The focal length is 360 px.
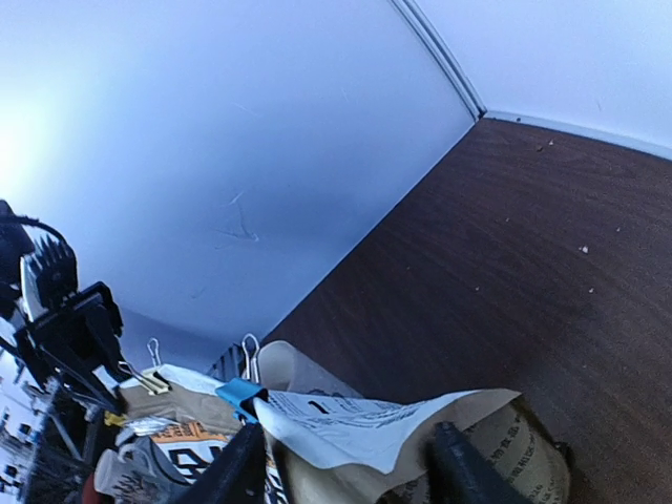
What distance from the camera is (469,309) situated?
40.8 cm

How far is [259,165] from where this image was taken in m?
0.609

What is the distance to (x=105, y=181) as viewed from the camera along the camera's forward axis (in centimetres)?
52.4

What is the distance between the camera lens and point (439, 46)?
600 millimetres

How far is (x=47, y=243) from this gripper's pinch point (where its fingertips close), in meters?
0.228

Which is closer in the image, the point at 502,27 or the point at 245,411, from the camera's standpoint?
the point at 245,411

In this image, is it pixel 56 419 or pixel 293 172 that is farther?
pixel 56 419

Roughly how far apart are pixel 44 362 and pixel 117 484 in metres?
0.447

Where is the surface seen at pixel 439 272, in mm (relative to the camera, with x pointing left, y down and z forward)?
(-135, 31, 480)

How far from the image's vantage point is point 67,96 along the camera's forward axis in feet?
1.449

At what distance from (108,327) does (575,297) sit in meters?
0.440

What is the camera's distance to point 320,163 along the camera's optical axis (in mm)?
642

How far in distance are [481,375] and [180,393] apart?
29.7 centimetres

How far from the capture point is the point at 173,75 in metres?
0.497

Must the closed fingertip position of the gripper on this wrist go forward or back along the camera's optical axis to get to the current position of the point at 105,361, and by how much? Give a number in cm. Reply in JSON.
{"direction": "forward", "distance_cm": 14.2}

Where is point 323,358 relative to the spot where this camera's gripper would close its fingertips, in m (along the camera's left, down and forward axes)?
(0.028, 0.111, 0.435)

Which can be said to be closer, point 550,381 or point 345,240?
point 550,381

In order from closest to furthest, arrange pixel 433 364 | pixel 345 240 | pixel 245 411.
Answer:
pixel 245 411 < pixel 433 364 < pixel 345 240

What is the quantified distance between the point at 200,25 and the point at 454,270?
55.4 centimetres

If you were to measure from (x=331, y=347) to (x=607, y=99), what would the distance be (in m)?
0.549

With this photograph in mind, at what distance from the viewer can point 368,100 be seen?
62.3cm

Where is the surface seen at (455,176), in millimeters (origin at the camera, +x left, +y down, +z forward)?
(-197, -126, 588)

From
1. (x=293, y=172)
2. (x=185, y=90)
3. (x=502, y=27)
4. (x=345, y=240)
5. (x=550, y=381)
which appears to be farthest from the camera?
(x=345, y=240)

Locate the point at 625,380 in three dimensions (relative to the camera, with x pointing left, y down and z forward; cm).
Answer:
(-25.3, 11.7, 23.2)

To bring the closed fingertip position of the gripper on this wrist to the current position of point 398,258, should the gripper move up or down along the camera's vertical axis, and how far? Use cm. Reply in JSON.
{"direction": "up", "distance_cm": 4.0}

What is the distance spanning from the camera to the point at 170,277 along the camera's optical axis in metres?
0.629

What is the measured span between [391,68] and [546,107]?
0.964ft
